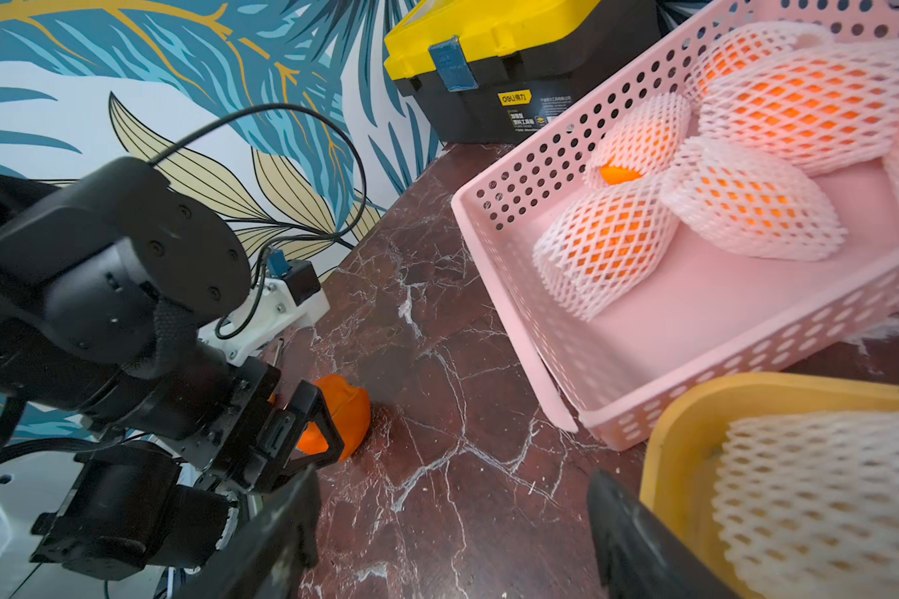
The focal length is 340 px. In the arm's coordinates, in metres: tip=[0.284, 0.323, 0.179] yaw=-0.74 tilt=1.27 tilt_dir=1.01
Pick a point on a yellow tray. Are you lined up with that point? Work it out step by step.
Yellow tray: at (680, 430)
Going straight down, the gripper lands at: (586, 568)
Offset right in the picture: about 0.071 m
Offset up in the picture: about 0.041 m
Picture right, in the arm's axes = (cos(yaw), sin(yaw)) = (cos(-0.74), sin(-0.74)) = (0.738, -0.674)
Picture up, in the arm's axes = (-sin(yaw), cos(yaw)) = (0.674, 0.738)
Move = offset right * picture right + offset up * picture up = 0.071 * (0.738, -0.674) + 0.041 * (0.674, 0.738) = (0.080, -0.018) m
Target = tip + move = (0.284, 0.323) + (0.080, -0.018) = (0.364, 0.305) m
Length of the move = sqrt(0.080^2 + (-0.018)^2) = 0.082 m
Lined up (within 0.02 m)? 0.082 >= 0.02, so no
